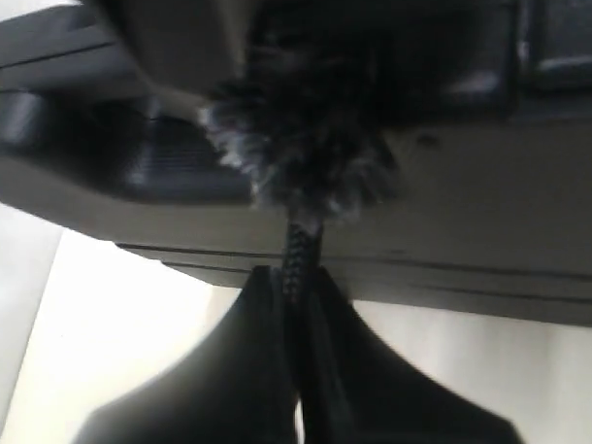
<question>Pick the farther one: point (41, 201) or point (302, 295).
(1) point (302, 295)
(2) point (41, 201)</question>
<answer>(2) point (41, 201)</answer>
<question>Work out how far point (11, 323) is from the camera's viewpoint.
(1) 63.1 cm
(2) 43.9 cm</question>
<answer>(2) 43.9 cm</answer>
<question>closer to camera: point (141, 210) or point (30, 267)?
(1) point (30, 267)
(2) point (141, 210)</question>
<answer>(2) point (141, 210)</answer>
